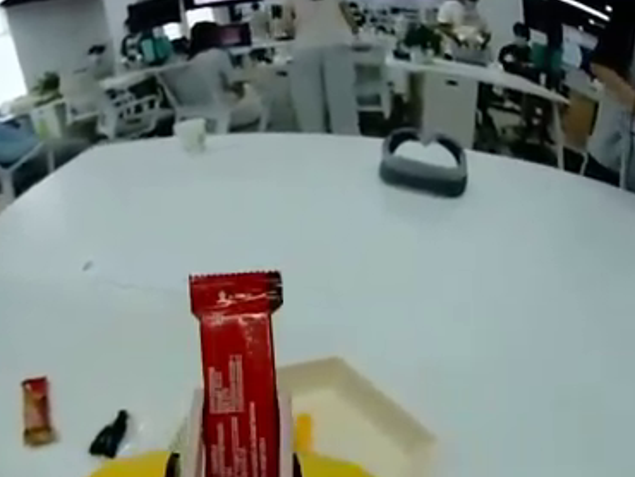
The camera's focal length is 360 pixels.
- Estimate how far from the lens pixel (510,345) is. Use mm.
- The camera sees pixel (510,345) at a depth of 356 mm.
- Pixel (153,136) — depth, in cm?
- The depth of pixel (153,136) is 216.3 cm.
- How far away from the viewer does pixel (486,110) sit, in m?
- From the lens, pixel (486,110) is about 2.957 m away.
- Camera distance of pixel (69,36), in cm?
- Pixel (69,36) is at a depth of 413.1 cm.
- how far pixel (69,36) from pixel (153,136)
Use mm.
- The segment joining pixel (69,36) and pixel (153,136) has a length of 4217 mm.
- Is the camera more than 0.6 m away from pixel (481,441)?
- no
